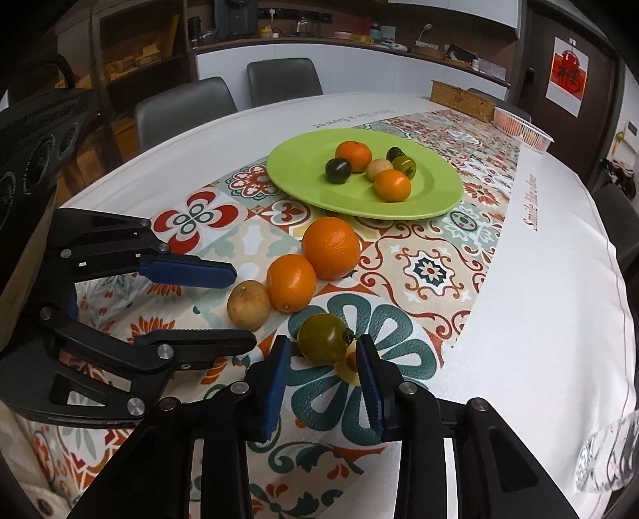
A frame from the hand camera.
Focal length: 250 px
[request] In this image, is the spot at (146, 105) over 26 cm away from the camera?
[reply] Yes
[request] In this image, is the green tomato at (322, 338) over 20 cm away from the camera?
[reply] No
[request] In this image, is the spot at (328, 171) over 40 cm away from the camera?
[reply] No
